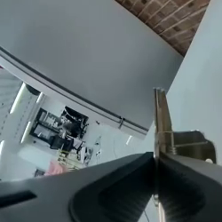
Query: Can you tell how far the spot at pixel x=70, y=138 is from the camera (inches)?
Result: 206.0 inches
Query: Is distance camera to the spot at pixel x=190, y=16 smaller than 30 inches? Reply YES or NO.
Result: YES
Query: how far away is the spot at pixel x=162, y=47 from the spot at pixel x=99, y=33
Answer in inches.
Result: 13.5 inches
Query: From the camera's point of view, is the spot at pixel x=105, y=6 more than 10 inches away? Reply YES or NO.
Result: YES
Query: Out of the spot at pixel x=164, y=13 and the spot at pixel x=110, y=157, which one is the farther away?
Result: the spot at pixel x=110, y=157
